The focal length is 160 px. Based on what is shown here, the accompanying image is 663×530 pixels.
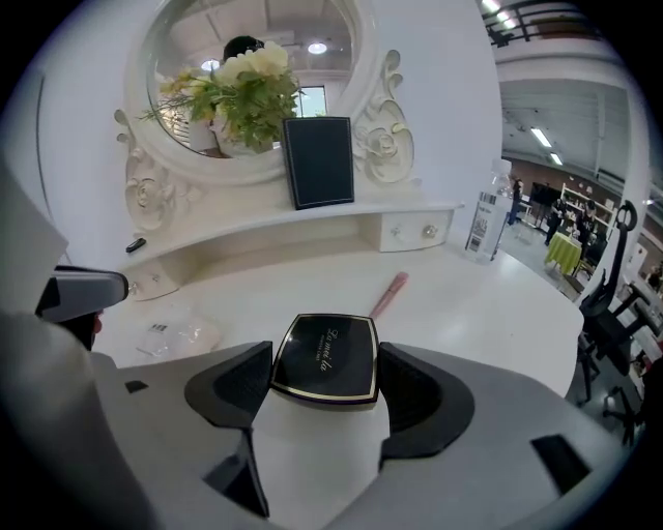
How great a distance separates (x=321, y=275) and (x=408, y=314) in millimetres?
129

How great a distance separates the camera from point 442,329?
135 millimetres

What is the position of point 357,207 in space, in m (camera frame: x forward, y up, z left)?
(0.213, 0.083, -0.039)

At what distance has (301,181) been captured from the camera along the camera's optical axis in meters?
0.187

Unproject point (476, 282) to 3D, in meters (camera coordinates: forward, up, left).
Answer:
(0.182, -0.023, -0.215)

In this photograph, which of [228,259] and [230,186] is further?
[228,259]

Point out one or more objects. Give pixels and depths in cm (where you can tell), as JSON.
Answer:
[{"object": "oval mirror", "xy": [250, 72]}, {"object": "pencil", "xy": [390, 294], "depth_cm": 18.5}, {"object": "black compact", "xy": [324, 356], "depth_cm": 10.1}, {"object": "clear packet", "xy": [182, 333]}]

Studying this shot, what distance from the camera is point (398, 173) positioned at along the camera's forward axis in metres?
0.299

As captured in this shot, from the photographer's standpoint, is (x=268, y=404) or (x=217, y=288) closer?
(x=268, y=404)

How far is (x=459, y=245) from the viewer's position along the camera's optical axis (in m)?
0.270

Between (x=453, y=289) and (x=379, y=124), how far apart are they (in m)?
0.326

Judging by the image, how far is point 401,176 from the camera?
304 mm

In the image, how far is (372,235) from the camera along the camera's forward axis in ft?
0.940

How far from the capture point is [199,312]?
0.179m

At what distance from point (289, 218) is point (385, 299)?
0.162m

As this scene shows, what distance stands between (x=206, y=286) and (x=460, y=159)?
2.243ft

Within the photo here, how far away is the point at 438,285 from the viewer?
189 mm

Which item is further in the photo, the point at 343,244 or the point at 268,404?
the point at 343,244
